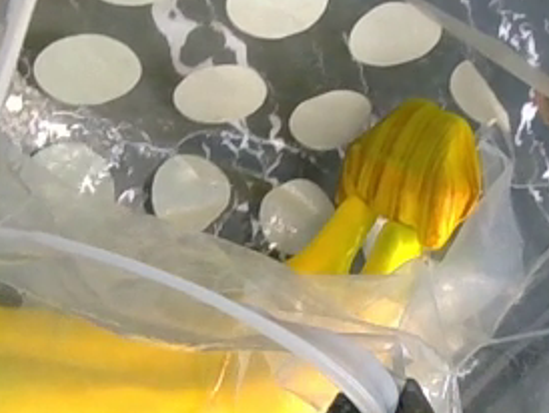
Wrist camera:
The camera is separated from pixel column 99, row 403 by 20.7 cm.
Pixel column 77, row 359 is at a depth of 21.1 cm.
As the crow flies, pixel column 77, row 359 to pixel column 435, row 69 is 14.6 cm.
Looking through the camera, pixel column 69, row 61 is about 24.4 cm away.
Pixel column 459, row 103 lies at roughly 26.8 cm from the camera.
The image puts pixel column 385, row 5 at a depth of 24.7 cm.
Pixel column 453, row 275 sits 25.3 cm from the camera.
